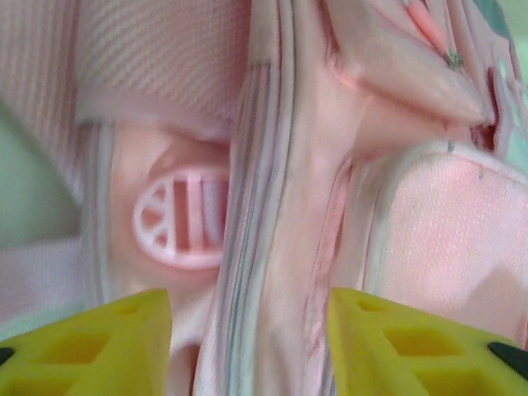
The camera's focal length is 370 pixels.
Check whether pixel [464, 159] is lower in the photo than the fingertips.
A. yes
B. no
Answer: B
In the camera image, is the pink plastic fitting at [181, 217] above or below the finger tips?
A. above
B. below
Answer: A
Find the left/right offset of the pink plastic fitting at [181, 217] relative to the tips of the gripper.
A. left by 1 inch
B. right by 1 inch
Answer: A
